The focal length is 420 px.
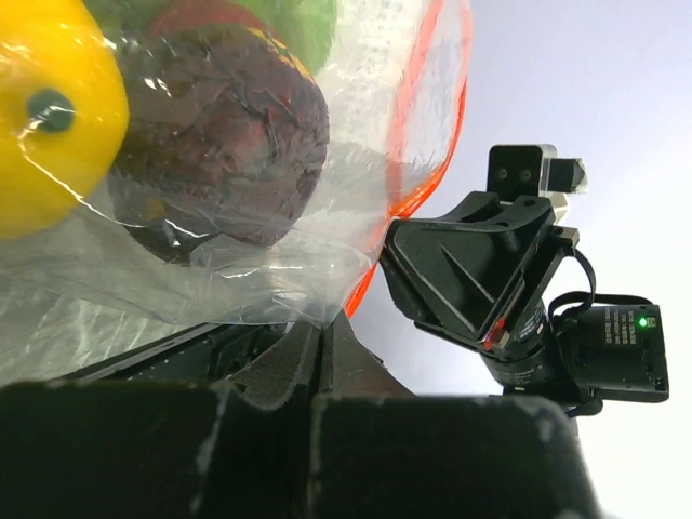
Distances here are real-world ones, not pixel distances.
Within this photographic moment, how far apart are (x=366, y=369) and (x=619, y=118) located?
75.6cm

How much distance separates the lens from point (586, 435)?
74.8 cm

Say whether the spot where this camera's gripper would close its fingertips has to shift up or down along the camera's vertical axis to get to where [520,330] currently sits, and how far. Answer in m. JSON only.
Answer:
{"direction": "down", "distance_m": 0.022}

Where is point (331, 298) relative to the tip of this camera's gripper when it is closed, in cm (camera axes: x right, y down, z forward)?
(0.2, -0.7, -2.3)

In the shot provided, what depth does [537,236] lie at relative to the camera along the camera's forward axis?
0.249 metres

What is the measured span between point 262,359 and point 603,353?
255 mm

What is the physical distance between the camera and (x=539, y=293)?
24.9cm

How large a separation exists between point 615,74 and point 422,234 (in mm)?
655

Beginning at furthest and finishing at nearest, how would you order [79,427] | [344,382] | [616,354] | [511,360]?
[511,360], [616,354], [344,382], [79,427]

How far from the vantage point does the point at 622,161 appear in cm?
66.4

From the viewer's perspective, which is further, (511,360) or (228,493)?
(511,360)

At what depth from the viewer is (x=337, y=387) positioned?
77 mm

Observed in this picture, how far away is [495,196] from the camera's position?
0.916 feet

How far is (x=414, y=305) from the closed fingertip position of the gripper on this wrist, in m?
0.106

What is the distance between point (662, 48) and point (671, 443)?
0.645 meters

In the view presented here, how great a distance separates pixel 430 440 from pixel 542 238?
252 millimetres

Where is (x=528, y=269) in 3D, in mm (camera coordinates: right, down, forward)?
(110, 4, 252)

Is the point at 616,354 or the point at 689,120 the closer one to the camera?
the point at 616,354

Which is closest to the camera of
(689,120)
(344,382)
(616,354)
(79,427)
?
(79,427)

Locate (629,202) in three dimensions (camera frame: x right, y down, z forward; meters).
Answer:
(0.455, -0.095, 0.668)

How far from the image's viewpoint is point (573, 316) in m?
0.283

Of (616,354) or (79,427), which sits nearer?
(79,427)

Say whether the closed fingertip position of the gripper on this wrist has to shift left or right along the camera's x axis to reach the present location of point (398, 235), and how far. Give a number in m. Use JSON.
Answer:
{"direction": "right", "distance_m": 0.031}

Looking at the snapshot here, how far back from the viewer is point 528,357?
291 mm

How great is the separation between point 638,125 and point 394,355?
0.550m

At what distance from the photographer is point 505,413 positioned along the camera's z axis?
3.2cm

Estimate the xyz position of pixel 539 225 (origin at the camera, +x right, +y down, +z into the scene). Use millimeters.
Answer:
(115, -22, 250)
